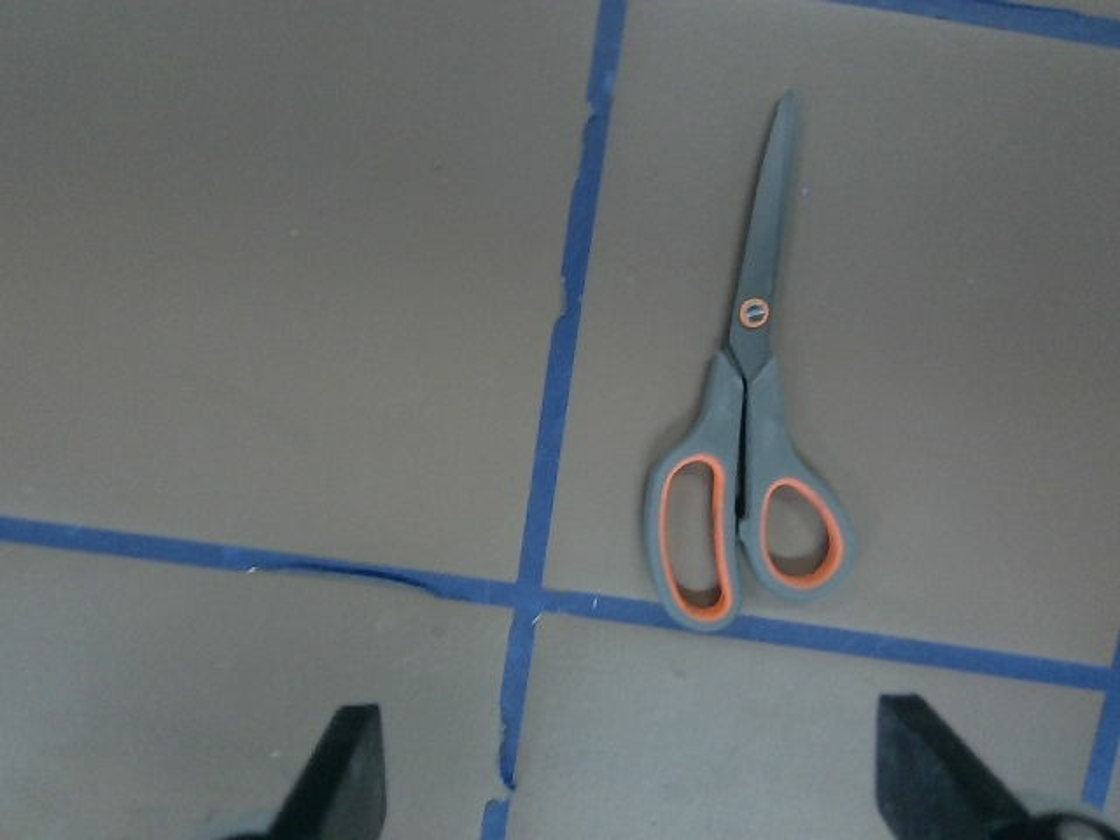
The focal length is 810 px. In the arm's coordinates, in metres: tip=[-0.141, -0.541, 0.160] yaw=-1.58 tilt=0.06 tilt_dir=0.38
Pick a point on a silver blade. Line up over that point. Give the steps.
Silver blade: at (748, 345)
Where the gripper would land: (608, 552)
Gap right in the picture: about 0.053 m
Gap up in the picture: about 0.078 m
Picture right, in the arm's axes = (cos(yaw), sin(yaw)) = (cos(-1.58), sin(-1.58)) = (-0.009, -1.000)
Picture up, in the arm's axes = (-sin(yaw), cos(yaw)) = (1.000, -0.009)
Move = gap right * picture right + gap up * picture up = 0.053 * (-0.009, -1.000) + 0.078 * (1.000, -0.009) = (0.078, -0.054) m
New position = tip + move = (-0.141, -0.541) + (0.078, -0.054) = (-0.063, -0.595) m
Distance to move = sqrt(0.078^2 + (-0.054)^2) = 0.095 m
Lined up already (within 0.02 m)? 0.095 >= 0.02, so no
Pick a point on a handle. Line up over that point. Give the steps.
Handle: at (709, 447)
Where the gripper would land: (608, 552)
Gap right in the picture: about 0.039 m
Gap up in the picture: about 0.041 m
Picture right, in the arm's axes = (cos(yaw), sin(yaw)) = (cos(-1.58), sin(-1.58)) = (-0.009, -1.000)
Picture up, in the arm's axes = (-sin(yaw), cos(yaw)) = (1.000, -0.009)
Move = gap right * picture right + gap up * picture up = 0.039 * (-0.009, -1.000) + 0.041 * (1.000, -0.009) = (0.041, -0.039) m
New position = tip + move = (-0.141, -0.541) + (0.041, -0.039) = (-0.100, -0.580) m
Distance to move = sqrt(0.041^2 + (-0.039)^2) = 0.057 m
Lined up already (within 0.02 m)? 0.057 >= 0.02, so no
